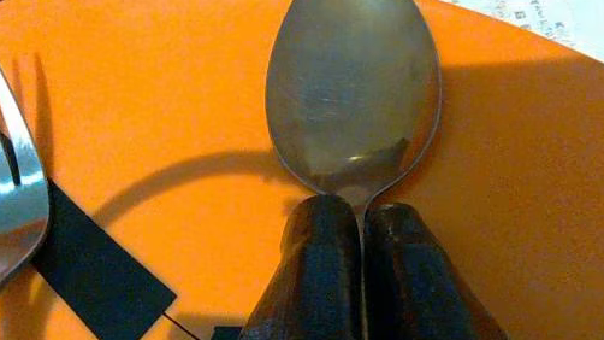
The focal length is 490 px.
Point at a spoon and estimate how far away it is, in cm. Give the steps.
Pixel: (353, 86)
Endpoints: (289, 168), (413, 2)
Apparent span = sqrt((413 - 289)**2 + (168 - 2)**2) = 207 px
True span ~ 5.2 cm
Distance from the camera = focal length * true span / apparent span = 490 * 5.2 / 207 = 12.3 cm
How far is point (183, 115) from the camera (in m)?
0.12
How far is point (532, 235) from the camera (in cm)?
10.3
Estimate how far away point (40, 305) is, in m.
0.11
